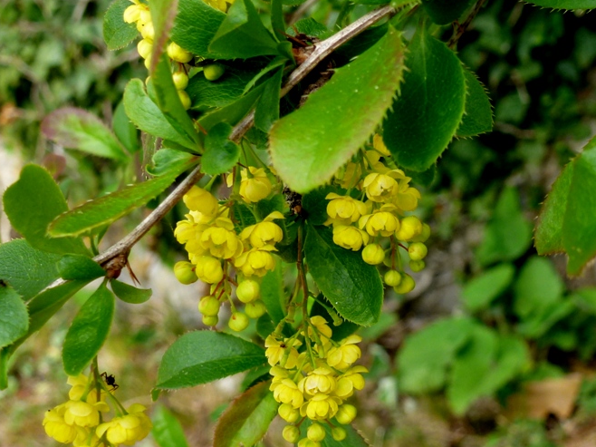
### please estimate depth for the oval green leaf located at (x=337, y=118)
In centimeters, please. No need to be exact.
23 centimetres

